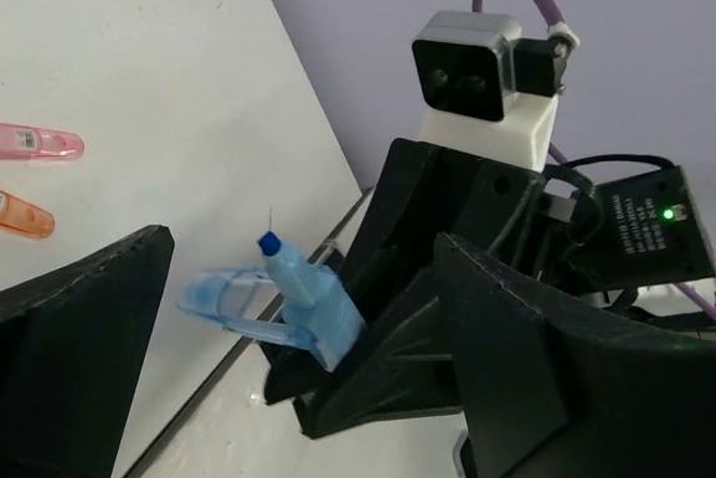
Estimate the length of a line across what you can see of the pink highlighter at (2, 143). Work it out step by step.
True span: about 2.5 cm
Edges: (2, 157), (3, 124)
Span in pixels = sqrt((3 - 2)^2 + (157 - 124)^2) = 33 px
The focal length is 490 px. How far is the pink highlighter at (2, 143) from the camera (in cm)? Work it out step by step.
Distance = focal length * true span / span in pixels = 490 * 2.5 / 33 = 37.1 cm
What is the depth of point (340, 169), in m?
0.748
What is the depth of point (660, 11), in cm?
55.1
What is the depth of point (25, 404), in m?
0.079
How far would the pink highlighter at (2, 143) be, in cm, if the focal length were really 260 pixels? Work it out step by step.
Distance = focal length * true span / span in pixels = 260 * 2.5 / 33 = 19.7 cm
